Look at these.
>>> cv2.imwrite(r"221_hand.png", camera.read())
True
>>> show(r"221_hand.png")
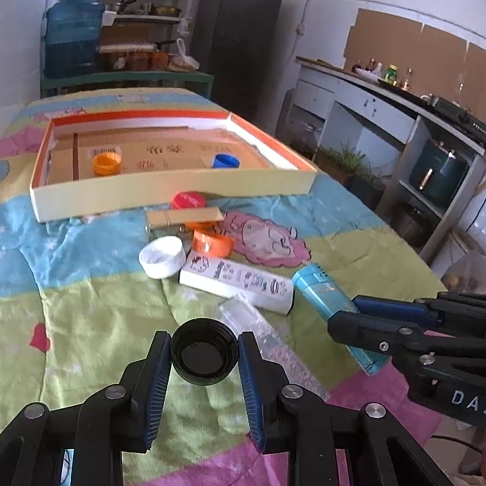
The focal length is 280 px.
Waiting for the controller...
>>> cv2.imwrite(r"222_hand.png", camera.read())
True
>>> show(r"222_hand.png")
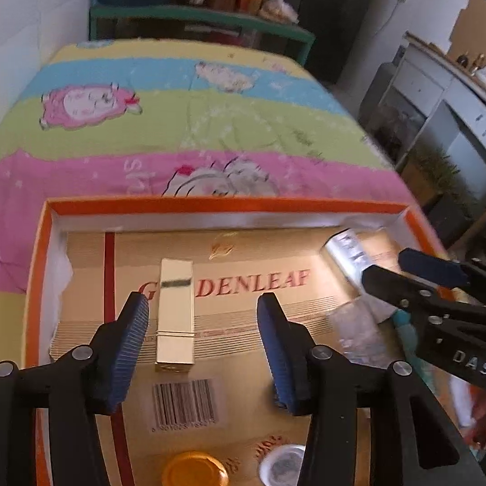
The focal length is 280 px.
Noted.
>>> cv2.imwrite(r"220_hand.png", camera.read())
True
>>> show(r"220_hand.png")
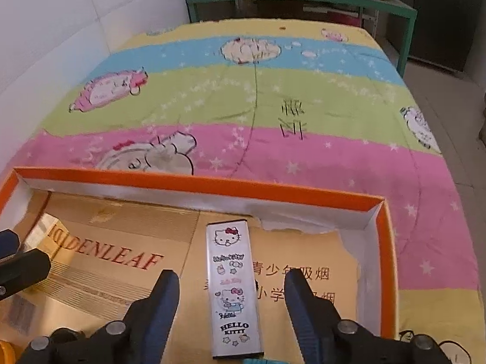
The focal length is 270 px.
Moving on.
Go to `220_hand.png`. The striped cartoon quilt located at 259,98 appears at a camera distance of 25.5 centimeters.
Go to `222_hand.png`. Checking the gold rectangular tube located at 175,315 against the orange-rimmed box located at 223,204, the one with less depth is the gold rectangular tube.
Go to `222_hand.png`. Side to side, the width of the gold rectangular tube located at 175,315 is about 1.8 centimeters.
